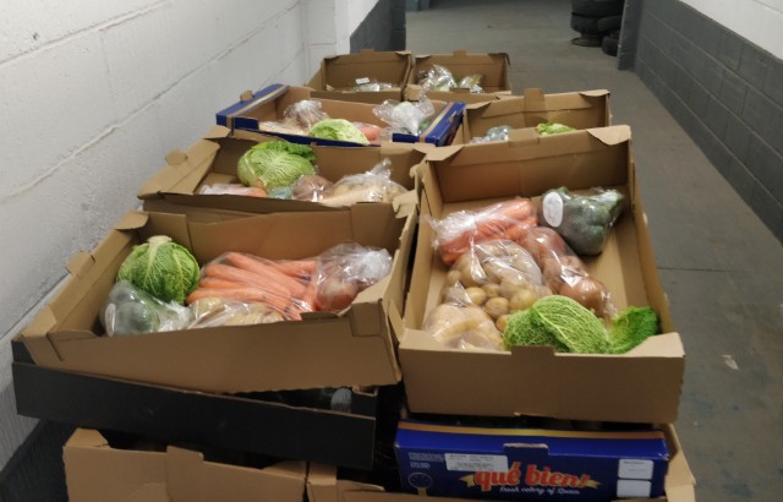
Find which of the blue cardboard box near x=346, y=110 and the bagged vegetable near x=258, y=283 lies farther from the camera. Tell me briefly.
That's the blue cardboard box.
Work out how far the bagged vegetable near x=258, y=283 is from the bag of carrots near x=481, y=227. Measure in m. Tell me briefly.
The distance is about 0.45 m.
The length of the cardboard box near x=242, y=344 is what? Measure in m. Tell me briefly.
Somewhere around 0.56 m.
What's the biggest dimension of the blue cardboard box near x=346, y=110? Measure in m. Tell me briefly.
around 0.55 m
